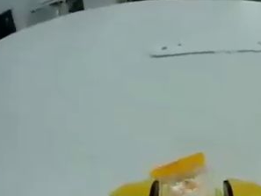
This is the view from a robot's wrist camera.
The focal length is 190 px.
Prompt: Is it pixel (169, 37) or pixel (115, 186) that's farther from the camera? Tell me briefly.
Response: I'd go with pixel (169, 37).

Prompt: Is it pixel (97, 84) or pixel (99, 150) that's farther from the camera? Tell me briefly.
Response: I'd go with pixel (97, 84).

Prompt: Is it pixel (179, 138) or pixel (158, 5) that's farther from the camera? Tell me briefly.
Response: I'd go with pixel (158, 5).

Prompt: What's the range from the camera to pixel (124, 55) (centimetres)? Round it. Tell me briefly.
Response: I'd say 38 centimetres.

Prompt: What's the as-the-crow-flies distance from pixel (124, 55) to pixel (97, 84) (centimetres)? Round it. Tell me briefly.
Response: That's roughly 10 centimetres.

